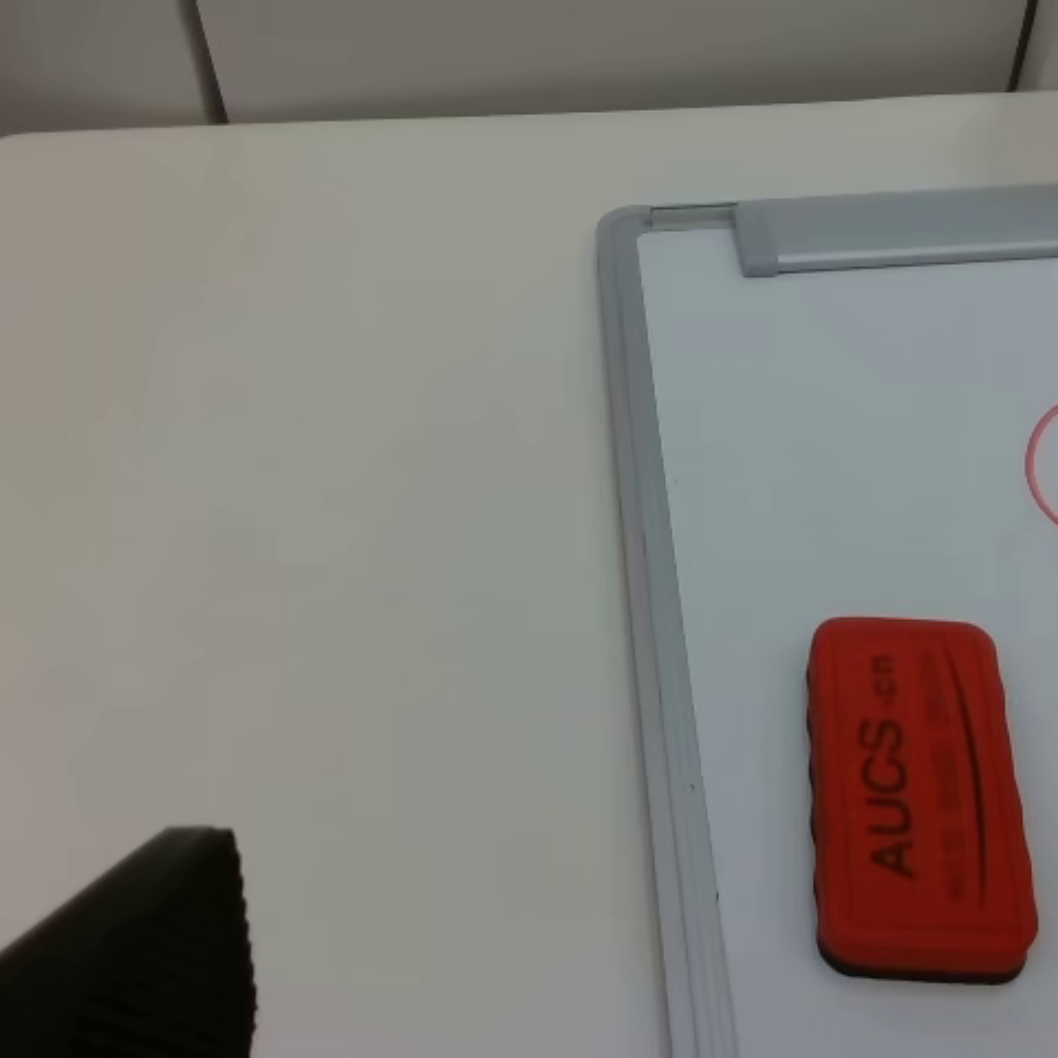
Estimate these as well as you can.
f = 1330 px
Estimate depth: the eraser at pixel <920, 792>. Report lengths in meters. 0.375 meters
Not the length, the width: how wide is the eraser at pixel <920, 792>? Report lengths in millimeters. 57 millimeters
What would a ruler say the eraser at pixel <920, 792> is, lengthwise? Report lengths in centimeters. 10.9 centimeters
